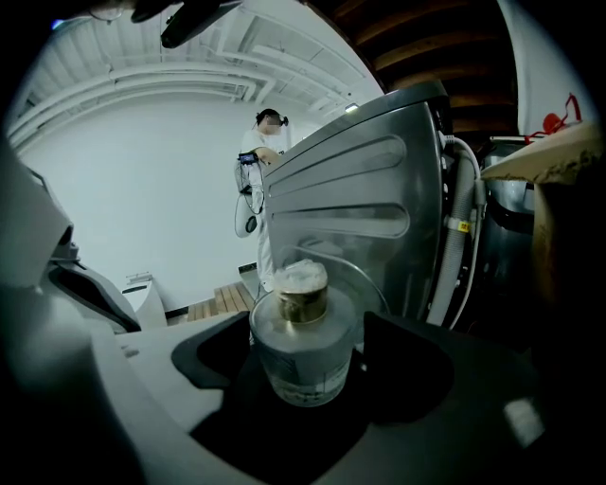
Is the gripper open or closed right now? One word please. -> Open
Tell me the distance between the spot at (287, 251) and the steel panel @ (379, 188). Use a full sentence. -> The Euclidean distance from the spot at (287, 251) to the steel panel @ (379, 188) measures 0.323 m.
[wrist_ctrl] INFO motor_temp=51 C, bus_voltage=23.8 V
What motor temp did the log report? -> 51 C
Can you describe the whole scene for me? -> A clear container with a gold-colored band and a whitish top sits in front of the gripper jaws. Behind it is a large metal appliance-like panel with hoses along its edge, and a person in white wearing a headset stands near a white wall. There are exposed pipes on the ceiling and some wooden slats on the floor.
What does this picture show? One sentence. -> A fisheye wrist-camera view of a clear container by the gripper, with a large grey metal appliance and a person in white behind it.
